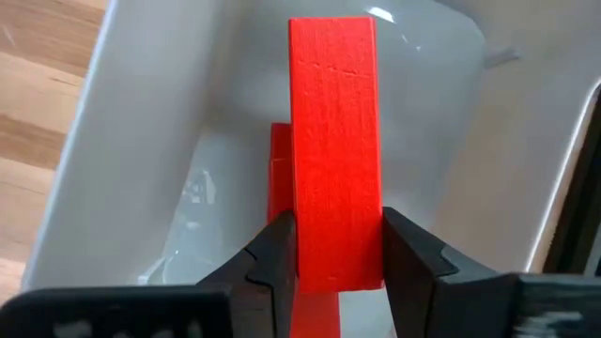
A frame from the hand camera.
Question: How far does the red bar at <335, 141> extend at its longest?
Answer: That's around 8.2 cm.

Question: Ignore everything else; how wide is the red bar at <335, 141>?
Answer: Looks like 2.6 cm.

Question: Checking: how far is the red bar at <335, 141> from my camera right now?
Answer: 9.2 cm or so.

